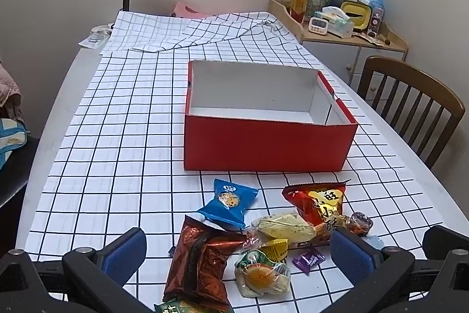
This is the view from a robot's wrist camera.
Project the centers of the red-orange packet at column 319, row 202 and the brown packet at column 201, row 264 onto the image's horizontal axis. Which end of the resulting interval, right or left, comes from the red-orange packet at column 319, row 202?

right

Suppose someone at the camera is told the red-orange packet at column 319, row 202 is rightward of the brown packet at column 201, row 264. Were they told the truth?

yes

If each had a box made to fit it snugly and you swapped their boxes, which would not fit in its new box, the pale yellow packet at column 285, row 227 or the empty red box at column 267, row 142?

the empty red box

